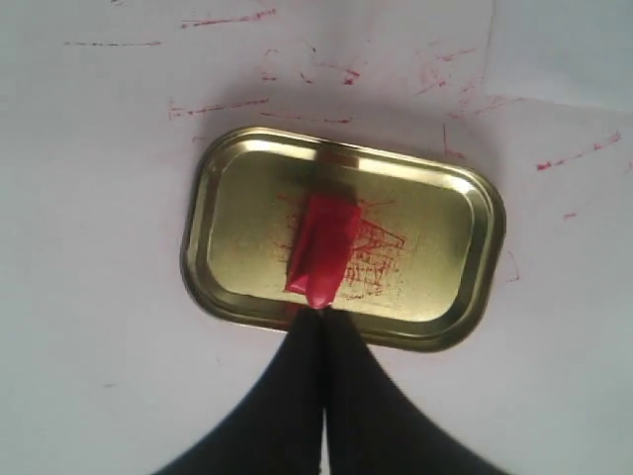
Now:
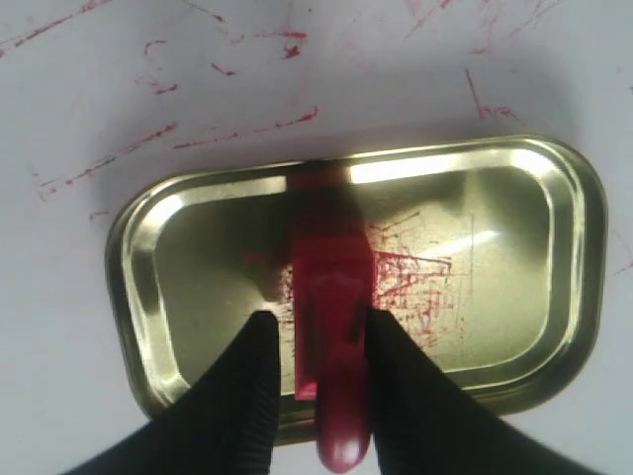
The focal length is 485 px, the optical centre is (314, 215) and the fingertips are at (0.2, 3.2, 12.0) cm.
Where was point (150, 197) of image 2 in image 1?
[236, 137]
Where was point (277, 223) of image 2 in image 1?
[305, 180]
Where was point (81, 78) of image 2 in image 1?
[223, 56]
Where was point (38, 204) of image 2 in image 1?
[165, 120]
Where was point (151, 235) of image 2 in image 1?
[226, 161]
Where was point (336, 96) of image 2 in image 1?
[365, 114]
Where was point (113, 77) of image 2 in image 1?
[241, 61]
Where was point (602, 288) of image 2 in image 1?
[493, 286]
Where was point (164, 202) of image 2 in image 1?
[242, 143]
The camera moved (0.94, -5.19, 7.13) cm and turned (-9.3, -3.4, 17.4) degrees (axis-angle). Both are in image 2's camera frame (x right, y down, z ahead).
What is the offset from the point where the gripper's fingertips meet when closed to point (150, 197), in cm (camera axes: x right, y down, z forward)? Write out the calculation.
Same point in image 1: (236, 137)
Lens distortion: small
Corrected for the turn = (236, 137) rotated by (9.3, 3.4, -17.4) degrees = (230, 79)
Shift in y = 79 - 197 = -118 px
Pixels from centre = 79 - 215 = -136 px
Depth = (focal length * move down - pixels from centre * move ahead) / shift = (485 * (-5.19) - (-136) * 7.13) / (-118) = (-2517.15 - (-969.68)) / (-118) = -1547.47 / (-118) = 13.1 cm
Right of the camera = (x - centre x) * depth / focal length = (150 - 314) * 13.1 / 485 = -4.4 cm
Down from the camera = (y - centre y) * depth / focal length = (197 - 215) * 13.1 / 485 = -0.5 cm
From the fingertips = (right, down, depth) - fingertips = (-4.4, -0.5, 13.1) - (0.2, 3.2, 12.0) = (-4.6, -3.7, 1.1) cm
Is that point where the fingertips would close? no
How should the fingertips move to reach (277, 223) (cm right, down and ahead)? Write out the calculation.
Same point in image 1: (305, 180)
Lens distortion: small
Corrected for the turn = (305, 180) rotated by (9.3, 3.4, -17.4) degrees = (311, 100)
Shift in y = 100 - 223 = -123 px
Pixels from centre = 100 - 215 = -115 px
Depth = (focal length * move down - pixels from centre * move ahead) / shift = (485 * (-5.19) - (-115) * 7.13) / (-123) = (-2517.15 - (-819.95)) / (-123) = -1697.2 / (-123) = 13.8 cm
Right of the camera = (x - centre x) * depth / focal length = (277 - 314) * 13.8 / 485 = -1.1 cm
Down from the camera = (y - centre y) * depth / focal length = (223 - 215) * 13.8 / 485 = 0.2 cm
From the fingertips = (right, down, depth) - fingertips = (-1.1, 0.2, 13.8) - (0.2, 3.2, 12.0) = (-1.3, -3.0, 1.8) cm
Is that point where the fingertips would close? no
